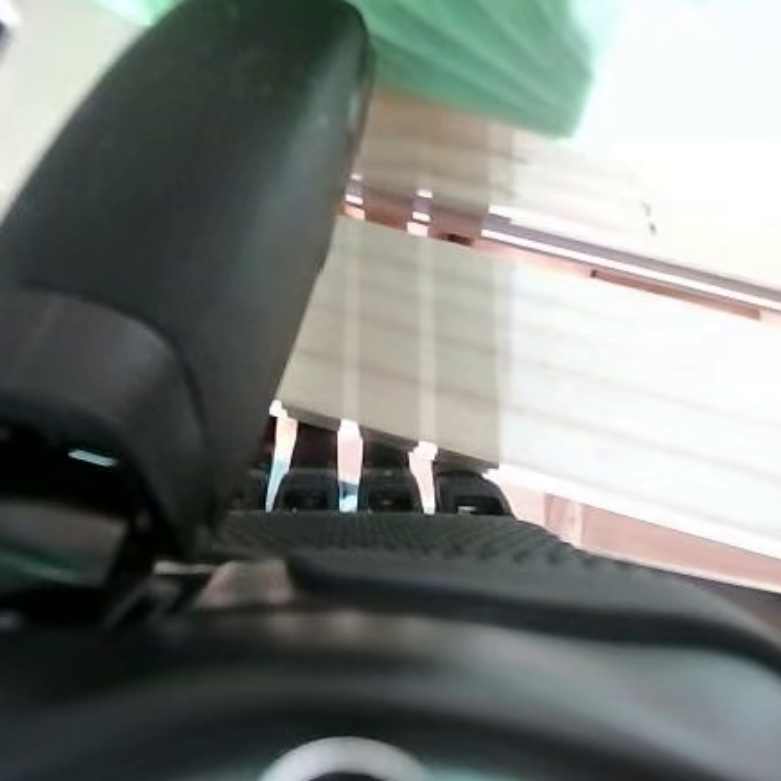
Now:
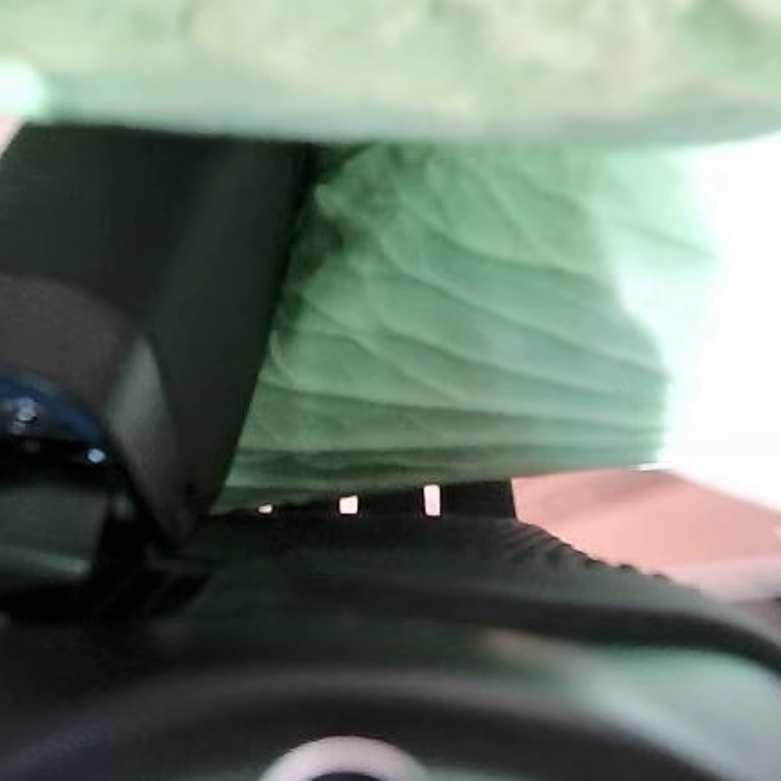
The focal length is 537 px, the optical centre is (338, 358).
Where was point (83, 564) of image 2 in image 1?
on the gripper
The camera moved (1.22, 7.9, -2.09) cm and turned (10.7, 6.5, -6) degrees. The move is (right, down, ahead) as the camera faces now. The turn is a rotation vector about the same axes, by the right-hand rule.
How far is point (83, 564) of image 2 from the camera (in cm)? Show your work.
Same point in image 1: it moves with the camera, so can't triangulate
Estimated depth ≈ 5.0 cm
